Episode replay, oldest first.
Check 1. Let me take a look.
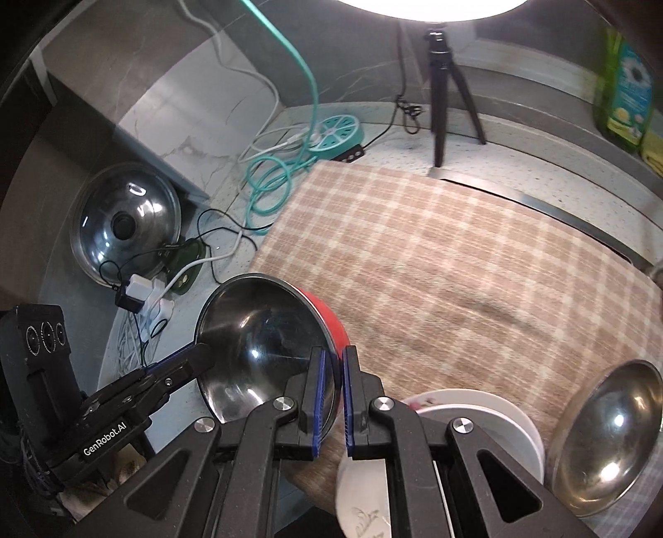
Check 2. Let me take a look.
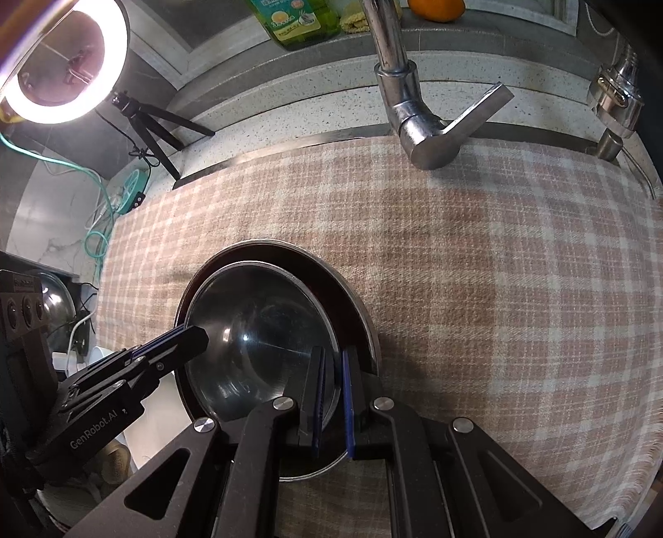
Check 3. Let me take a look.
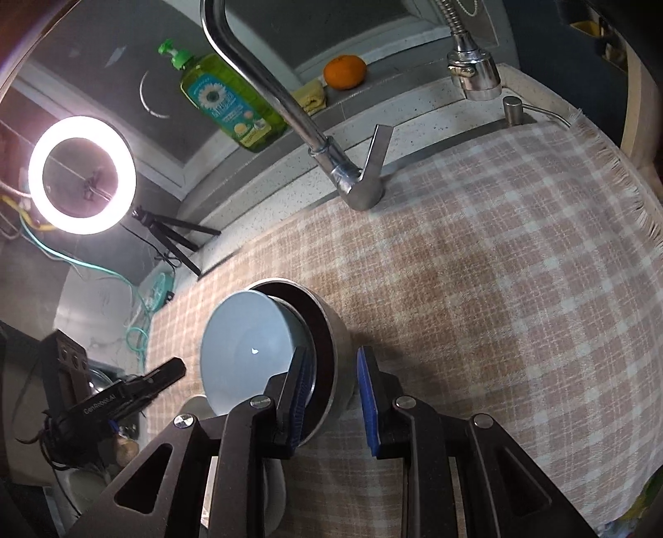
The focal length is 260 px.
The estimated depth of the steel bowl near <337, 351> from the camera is 160 millimeters.
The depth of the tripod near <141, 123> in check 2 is 262 millimeters.
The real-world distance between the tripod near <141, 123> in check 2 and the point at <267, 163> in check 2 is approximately 269 millimeters.
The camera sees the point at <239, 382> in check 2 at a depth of 161 millimeters.
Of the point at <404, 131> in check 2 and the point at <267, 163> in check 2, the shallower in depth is the point at <404, 131> in check 2.
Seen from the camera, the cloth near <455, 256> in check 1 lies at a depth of 257 millimeters.
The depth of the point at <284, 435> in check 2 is 68 millimeters.
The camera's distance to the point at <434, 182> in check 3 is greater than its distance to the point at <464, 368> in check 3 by 75 millimeters.
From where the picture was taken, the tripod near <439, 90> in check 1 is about 232 millimeters away.
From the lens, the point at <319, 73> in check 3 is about 377 millimeters away.
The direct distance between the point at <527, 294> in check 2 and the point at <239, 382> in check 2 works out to 218 millimeters.
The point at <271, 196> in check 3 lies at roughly 481 millimeters from the camera.
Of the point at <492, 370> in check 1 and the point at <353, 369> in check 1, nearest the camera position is the point at <353, 369> in check 1.
